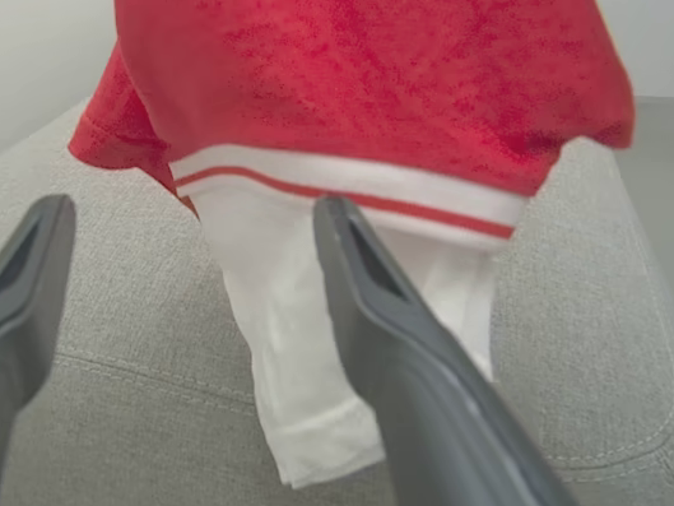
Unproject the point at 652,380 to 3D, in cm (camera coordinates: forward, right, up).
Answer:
(34.2, 15.0, -6.0)

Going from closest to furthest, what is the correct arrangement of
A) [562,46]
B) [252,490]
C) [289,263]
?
[562,46]
[289,263]
[252,490]

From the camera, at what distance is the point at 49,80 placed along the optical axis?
38.12 inches

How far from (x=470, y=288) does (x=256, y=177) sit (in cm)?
6.5

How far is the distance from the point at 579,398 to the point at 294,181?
0.690 ft

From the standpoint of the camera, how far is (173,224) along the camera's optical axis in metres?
0.400

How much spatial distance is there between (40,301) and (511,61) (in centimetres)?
12.4

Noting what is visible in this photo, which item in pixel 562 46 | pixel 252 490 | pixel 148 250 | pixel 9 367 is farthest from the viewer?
pixel 148 250

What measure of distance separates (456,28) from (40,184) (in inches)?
15.35

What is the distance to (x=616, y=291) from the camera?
385 mm

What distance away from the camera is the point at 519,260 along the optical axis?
387 mm

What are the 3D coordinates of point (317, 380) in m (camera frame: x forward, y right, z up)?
(0.199, -0.006, -0.039)

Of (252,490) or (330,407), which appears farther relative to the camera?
(252,490)

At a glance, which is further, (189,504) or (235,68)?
(189,504)

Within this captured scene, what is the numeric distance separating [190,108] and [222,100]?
0.044 ft

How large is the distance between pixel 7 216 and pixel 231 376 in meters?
0.221

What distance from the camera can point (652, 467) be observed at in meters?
0.314

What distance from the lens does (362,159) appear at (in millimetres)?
166

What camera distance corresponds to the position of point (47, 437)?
33.9 centimetres

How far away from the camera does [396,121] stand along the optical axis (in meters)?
0.164

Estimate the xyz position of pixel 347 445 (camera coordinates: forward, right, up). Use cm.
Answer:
(20.2, 0.2, -5.8)

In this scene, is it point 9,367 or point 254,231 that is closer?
point 9,367

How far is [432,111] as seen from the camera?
16.2cm
